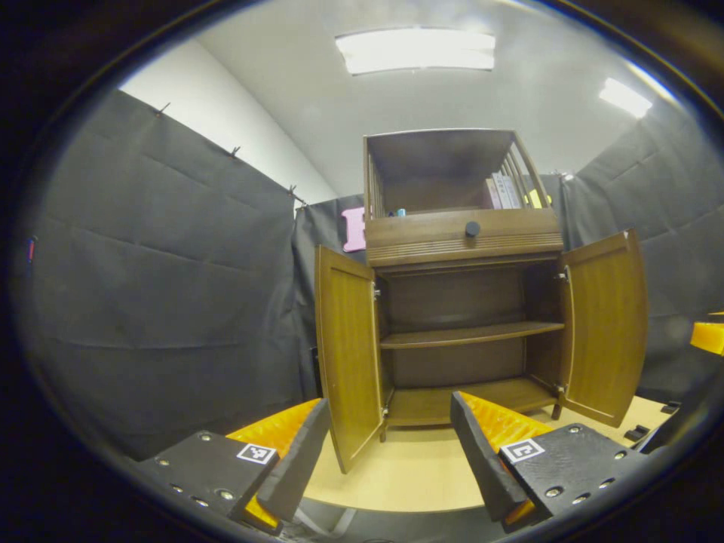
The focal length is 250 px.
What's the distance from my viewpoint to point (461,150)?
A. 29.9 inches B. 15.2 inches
A. 29.9 inches
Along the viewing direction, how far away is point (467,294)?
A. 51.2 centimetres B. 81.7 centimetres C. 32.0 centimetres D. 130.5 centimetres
B. 81.7 centimetres
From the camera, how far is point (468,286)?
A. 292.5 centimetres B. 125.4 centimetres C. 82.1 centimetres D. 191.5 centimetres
C. 82.1 centimetres
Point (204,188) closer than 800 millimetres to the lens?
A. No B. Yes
A. No
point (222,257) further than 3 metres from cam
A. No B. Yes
A. No
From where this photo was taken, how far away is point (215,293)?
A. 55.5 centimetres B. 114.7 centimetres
B. 114.7 centimetres
